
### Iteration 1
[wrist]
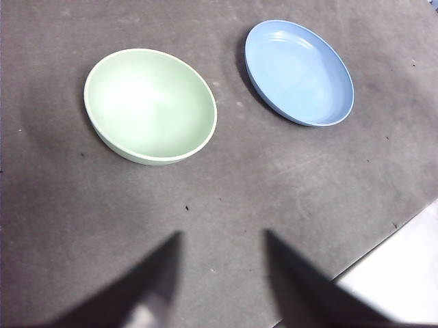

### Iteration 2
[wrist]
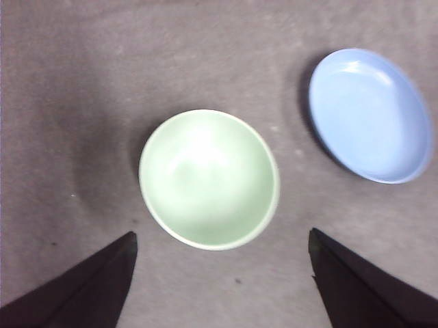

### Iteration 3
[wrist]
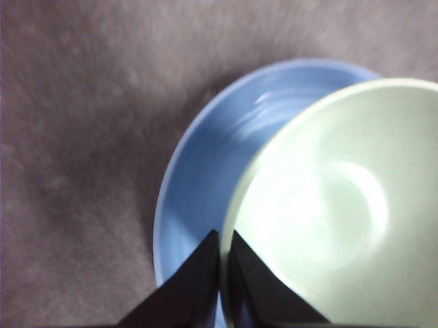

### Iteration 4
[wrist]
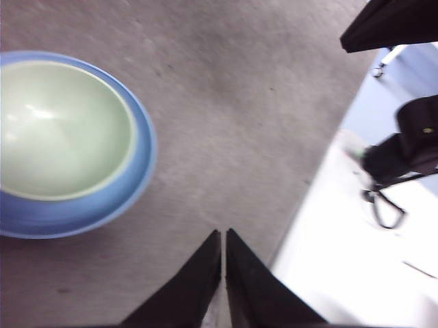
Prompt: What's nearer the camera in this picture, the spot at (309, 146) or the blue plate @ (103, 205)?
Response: blue plate @ (103, 205)

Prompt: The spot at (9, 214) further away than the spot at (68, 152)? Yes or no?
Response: No.

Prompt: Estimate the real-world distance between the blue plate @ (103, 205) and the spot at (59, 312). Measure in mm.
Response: 94

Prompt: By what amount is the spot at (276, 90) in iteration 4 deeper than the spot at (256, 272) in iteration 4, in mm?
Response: 411

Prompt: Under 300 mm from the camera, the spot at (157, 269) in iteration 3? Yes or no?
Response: Yes.

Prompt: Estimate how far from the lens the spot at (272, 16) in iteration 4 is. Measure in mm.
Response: 586

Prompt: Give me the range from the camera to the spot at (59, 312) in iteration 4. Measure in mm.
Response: 262

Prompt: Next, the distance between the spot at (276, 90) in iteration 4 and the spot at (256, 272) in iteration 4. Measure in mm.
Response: 443

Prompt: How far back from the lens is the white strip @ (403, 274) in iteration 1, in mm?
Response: 433

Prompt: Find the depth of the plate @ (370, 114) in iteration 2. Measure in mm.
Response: 450

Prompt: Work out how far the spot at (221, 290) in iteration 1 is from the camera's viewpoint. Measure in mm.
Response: 327

